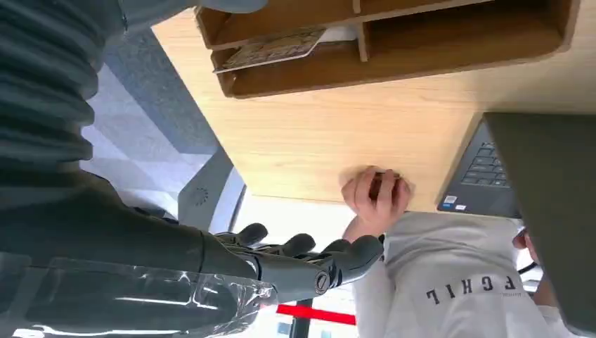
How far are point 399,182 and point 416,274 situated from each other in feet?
1.214

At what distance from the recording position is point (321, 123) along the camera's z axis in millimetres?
441

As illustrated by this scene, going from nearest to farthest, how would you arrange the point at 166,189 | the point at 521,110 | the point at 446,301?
the point at 521,110
the point at 446,301
the point at 166,189

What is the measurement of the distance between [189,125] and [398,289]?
1.349 metres

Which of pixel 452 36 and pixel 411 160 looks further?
pixel 411 160

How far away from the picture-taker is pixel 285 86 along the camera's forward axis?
0.205m

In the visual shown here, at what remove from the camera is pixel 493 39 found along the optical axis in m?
0.172

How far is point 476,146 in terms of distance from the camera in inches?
16.13

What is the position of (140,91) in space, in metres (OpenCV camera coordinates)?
(-0.775, -0.388, 1.480)

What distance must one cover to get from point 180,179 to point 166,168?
0.158 meters

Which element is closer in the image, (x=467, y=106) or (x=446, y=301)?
(x=467, y=106)

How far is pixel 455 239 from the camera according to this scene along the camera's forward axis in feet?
2.569

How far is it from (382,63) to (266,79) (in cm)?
8.0

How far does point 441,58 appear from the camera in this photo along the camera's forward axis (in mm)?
176

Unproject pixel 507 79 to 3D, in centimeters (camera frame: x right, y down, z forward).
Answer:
(22.5, -9.9, 32.3)

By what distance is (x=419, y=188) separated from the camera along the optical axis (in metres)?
0.545

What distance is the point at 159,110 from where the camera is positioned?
5.180 feet

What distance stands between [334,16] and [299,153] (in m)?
0.344

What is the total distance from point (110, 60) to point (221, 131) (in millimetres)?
1170

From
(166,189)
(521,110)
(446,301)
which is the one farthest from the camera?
(166,189)

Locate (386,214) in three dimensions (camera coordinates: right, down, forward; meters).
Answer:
(0.154, 0.076, 0.534)

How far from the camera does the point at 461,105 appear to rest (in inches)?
14.38

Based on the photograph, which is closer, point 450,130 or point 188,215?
point 450,130
